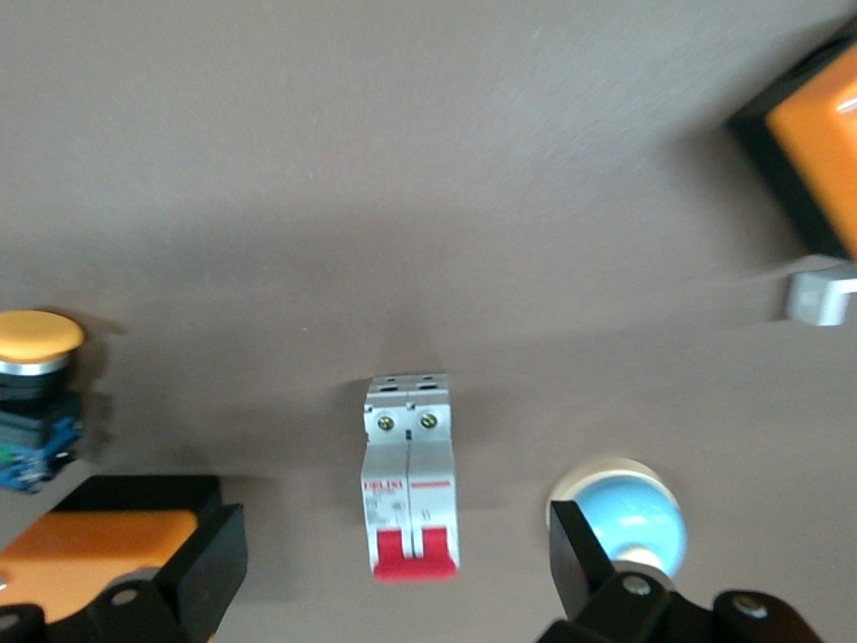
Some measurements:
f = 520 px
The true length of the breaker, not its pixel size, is 8.8 cm.
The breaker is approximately 3.5 cm in width.
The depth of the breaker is 19.5 cm.
